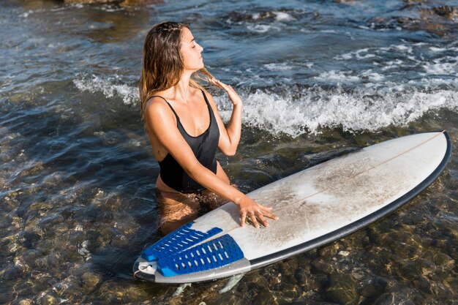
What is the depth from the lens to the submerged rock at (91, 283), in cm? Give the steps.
Opposite edges: (89, 271), (89, 293)
Real size parallel to the image plane ≈ 16.3 cm
Apparent size = 293 − 271 = 22 px
Focal length ≈ 490 px
Depth = focal length × real size ÷ apparent size = 490 × 16.3 ÷ 22 = 363.0 cm
